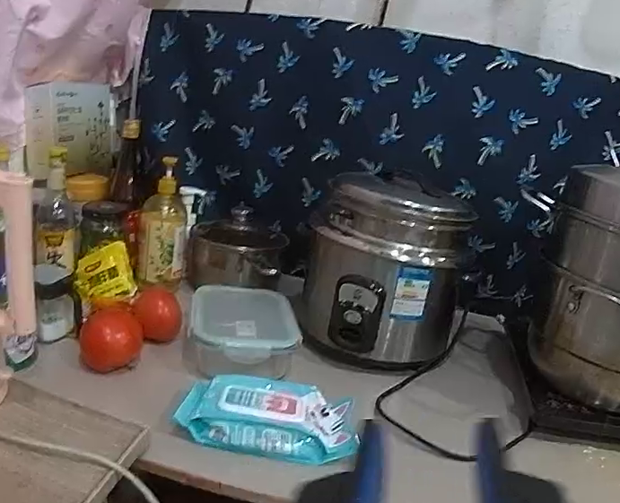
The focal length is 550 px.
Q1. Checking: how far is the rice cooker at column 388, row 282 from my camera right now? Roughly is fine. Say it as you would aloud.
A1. seventy-five centimetres

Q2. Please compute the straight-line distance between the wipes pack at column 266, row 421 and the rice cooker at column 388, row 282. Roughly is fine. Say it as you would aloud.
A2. twenty-seven centimetres

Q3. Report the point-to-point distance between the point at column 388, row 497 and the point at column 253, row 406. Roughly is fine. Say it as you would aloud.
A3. seventeen centimetres

